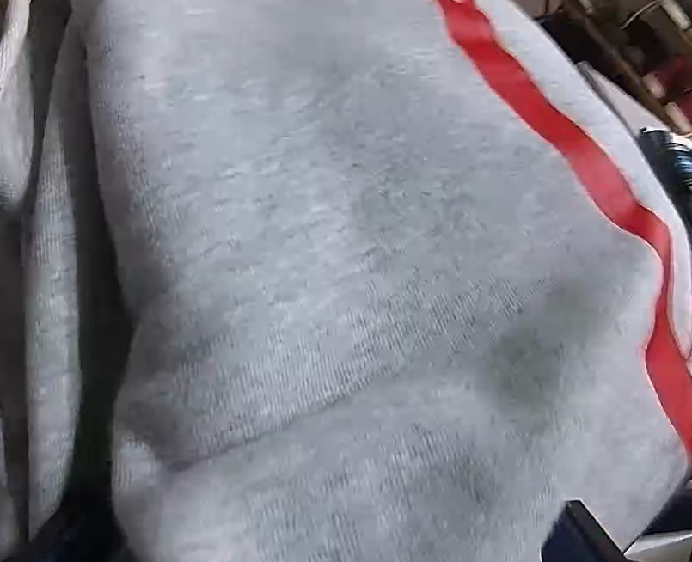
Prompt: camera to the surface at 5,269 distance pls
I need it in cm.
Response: Somewhere near 10.6 centimetres.

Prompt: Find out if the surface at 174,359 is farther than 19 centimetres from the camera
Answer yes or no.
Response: no

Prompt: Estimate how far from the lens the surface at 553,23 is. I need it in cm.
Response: About 148.3 centimetres.

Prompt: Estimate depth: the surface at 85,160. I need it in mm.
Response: Around 101 millimetres.

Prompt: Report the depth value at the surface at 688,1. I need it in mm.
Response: That's 1066 millimetres.

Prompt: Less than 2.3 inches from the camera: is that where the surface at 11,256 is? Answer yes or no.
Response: no

